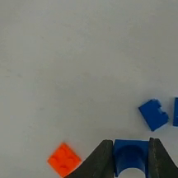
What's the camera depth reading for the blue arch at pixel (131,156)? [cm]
From the look of it, the blue arch at pixel (131,156) is 13.7 centimeters from the camera.
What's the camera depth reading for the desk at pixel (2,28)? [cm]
From the look of it, the desk at pixel (2,28) is 22.0 centimeters from the camera.
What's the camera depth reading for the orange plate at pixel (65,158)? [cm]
From the look of it, the orange plate at pixel (65,158) is 20.4 centimeters from the camera.
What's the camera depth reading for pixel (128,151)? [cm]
From the look of it, pixel (128,151) is 13.7 centimeters from the camera.
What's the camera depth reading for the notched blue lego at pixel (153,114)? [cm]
From the look of it, the notched blue lego at pixel (153,114) is 17.9 centimeters from the camera.
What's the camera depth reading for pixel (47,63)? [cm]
From the look of it, pixel (47,63) is 20.8 centimeters from the camera.
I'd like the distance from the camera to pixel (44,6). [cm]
Seen from the camera, pixel (44,6) lies at a depth of 20.8 centimeters.
